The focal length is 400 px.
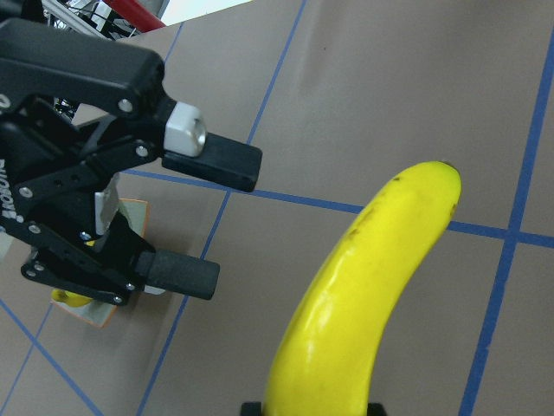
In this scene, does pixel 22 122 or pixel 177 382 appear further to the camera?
pixel 177 382

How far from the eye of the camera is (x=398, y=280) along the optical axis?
0.459 feet

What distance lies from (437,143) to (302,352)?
0.381 metres

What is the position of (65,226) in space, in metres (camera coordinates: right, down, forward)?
(-0.102, 0.010, 0.192)

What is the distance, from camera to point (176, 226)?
0.686m

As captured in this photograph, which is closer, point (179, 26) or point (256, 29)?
point (256, 29)

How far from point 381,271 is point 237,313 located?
0.422 metres

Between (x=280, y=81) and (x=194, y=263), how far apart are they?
0.494 metres

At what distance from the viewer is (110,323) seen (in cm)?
69.8

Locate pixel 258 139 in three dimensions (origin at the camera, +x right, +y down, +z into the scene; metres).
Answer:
(-0.030, -0.107, 0.639)

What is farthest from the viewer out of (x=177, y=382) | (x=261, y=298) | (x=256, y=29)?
(x=256, y=29)

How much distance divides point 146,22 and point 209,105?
0.599 metres

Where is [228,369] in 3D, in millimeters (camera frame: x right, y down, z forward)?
(-61, 207, 507)

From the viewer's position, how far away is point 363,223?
0.151 meters

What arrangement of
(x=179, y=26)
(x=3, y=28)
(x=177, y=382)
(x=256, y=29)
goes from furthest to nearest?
1. (x=179, y=26)
2. (x=256, y=29)
3. (x=177, y=382)
4. (x=3, y=28)

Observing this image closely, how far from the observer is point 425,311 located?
0.390 meters

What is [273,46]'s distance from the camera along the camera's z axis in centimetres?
70.5

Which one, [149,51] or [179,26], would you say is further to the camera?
[179,26]

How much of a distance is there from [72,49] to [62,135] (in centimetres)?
4.4

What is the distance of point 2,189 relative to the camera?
17.6 centimetres

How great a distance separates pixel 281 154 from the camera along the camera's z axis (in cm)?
59.3

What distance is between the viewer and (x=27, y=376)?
0.801 m

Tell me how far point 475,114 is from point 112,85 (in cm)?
40.7
